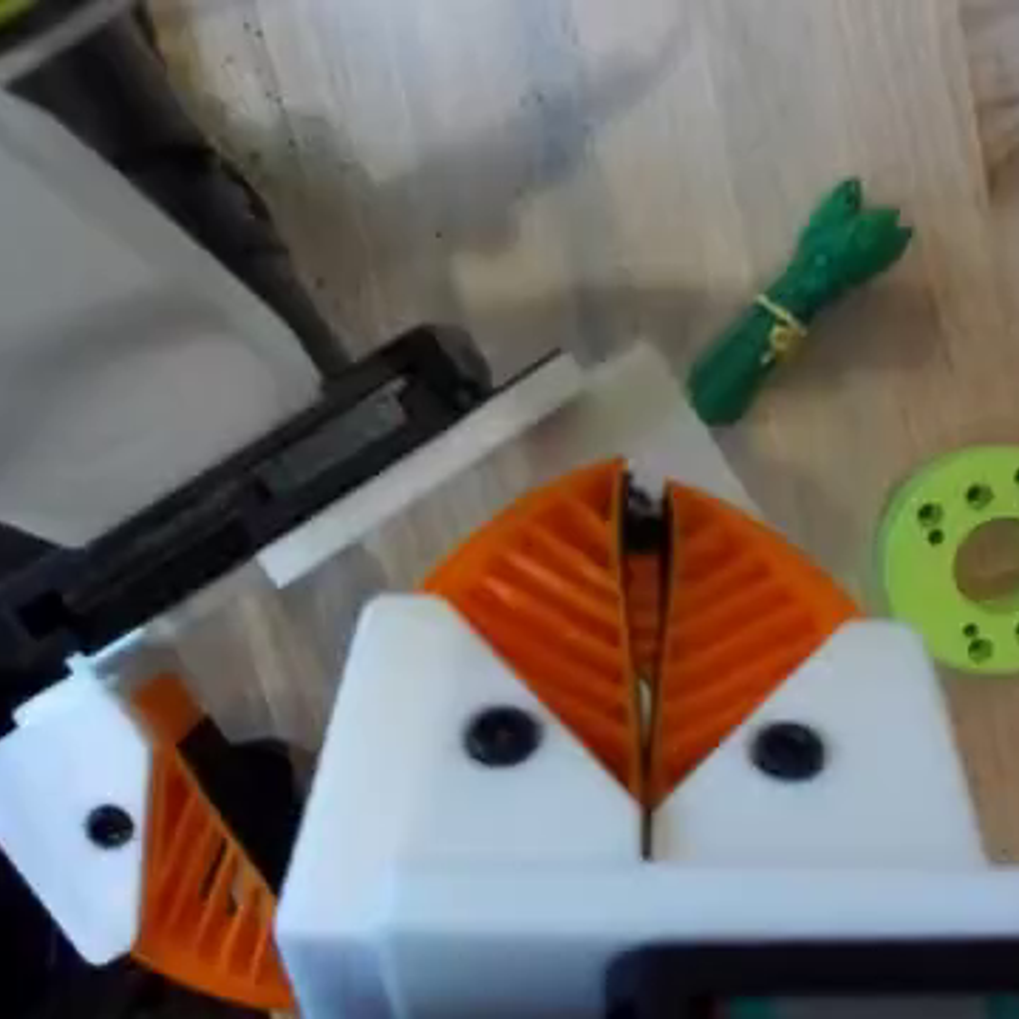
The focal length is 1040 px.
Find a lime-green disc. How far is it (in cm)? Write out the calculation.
Pixel: (1006, 635)
Opposite edges: (997, 448), (997, 672)
Size in the image = 672 - 448 = 224 px
Real size: about 8.7 cm
Depth = focal length * real size / size in the image = 1040 * 8.7 / 224 = 40.4 cm
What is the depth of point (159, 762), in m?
0.222
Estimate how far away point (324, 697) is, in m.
0.426
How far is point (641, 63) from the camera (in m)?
0.380
